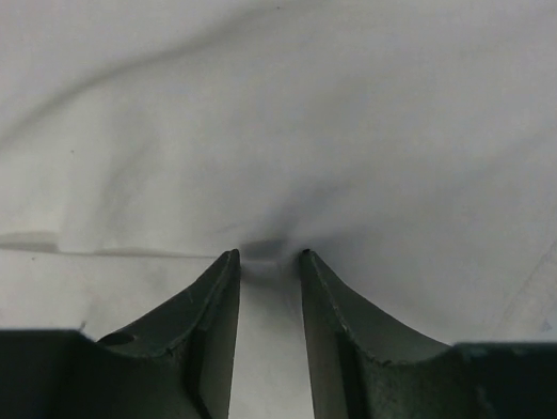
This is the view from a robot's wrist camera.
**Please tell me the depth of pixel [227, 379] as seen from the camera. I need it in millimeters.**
approximately 111 mm

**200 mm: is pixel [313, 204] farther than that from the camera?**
no

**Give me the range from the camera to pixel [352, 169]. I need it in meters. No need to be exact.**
approximately 0.14 m

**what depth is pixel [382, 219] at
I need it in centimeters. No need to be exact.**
approximately 14 cm

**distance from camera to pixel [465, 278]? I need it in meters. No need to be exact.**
approximately 0.14 m

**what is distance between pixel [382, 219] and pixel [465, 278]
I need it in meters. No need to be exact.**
approximately 0.04 m

